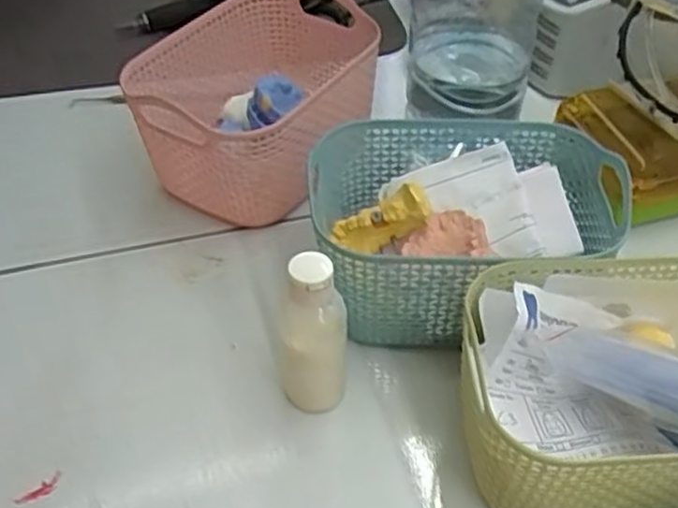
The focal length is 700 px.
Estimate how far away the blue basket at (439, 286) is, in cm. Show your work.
Endpoints: (313, 228), (630, 228)
Real size ≈ 19.0 cm
Apparent size = 630 − 313 = 317 px
Distance = focal length × real size / apparent size = 700 × 19.0 / 317 = 42.0 cm
